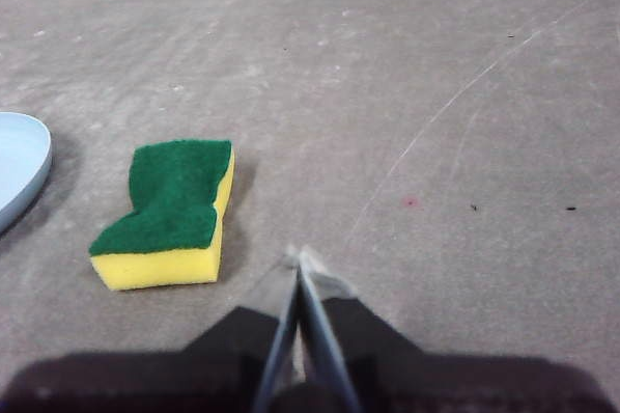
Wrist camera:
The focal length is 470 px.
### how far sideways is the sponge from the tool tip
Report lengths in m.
About 0.069 metres to the left.

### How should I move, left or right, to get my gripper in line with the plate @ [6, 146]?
Going by the photo, left.

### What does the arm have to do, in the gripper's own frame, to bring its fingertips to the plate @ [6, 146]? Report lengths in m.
Go 0.247 metres to the left, 0.051 metres down and 0.263 metres forward.

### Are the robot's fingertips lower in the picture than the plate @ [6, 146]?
Yes.

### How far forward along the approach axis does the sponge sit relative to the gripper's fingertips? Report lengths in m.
Around 0.101 metres to go.

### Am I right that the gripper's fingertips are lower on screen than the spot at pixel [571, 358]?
No.

